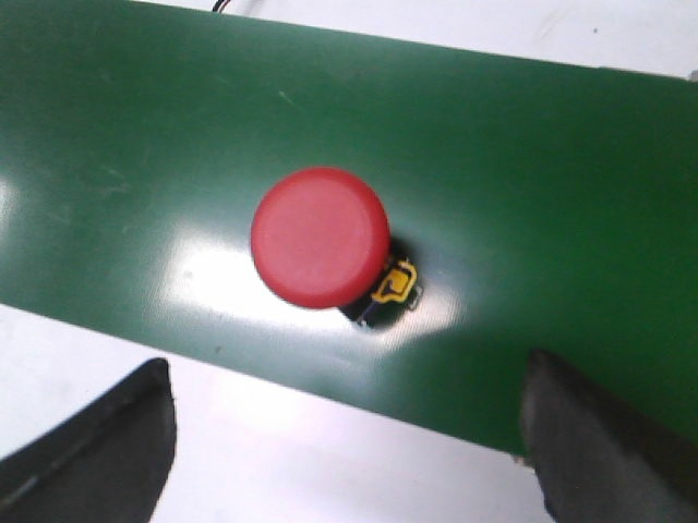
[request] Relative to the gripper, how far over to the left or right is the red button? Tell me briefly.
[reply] 10 millimetres left or so.
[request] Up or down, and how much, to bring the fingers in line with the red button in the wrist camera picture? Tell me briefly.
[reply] Looks like 25 millimetres up.
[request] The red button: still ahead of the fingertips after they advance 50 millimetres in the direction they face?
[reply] no
